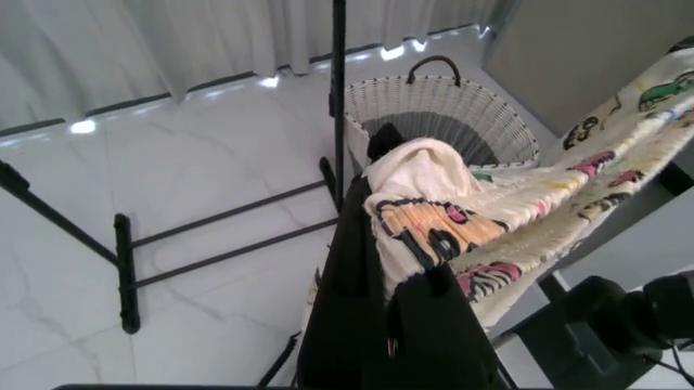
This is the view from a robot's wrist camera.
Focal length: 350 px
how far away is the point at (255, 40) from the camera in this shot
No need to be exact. about 1.47 metres
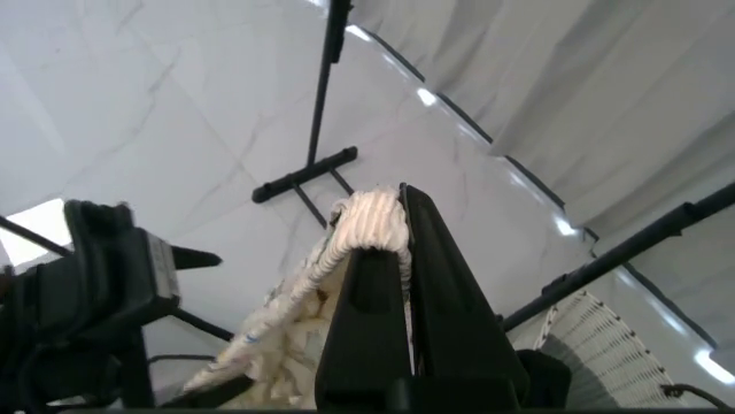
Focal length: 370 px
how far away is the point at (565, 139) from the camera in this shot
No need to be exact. about 1.34 metres
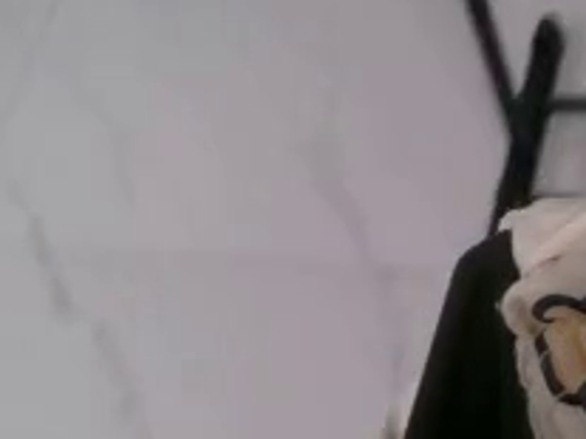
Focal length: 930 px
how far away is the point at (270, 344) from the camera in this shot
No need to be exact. about 1.12 metres
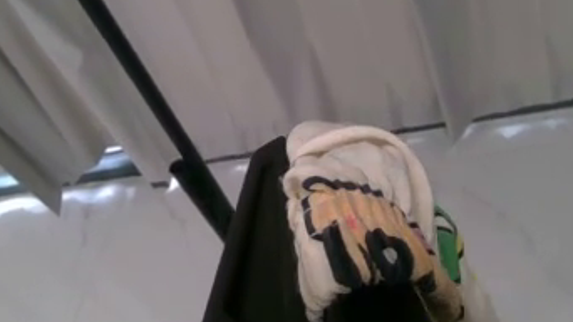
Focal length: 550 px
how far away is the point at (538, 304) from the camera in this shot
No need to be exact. about 1.19 metres
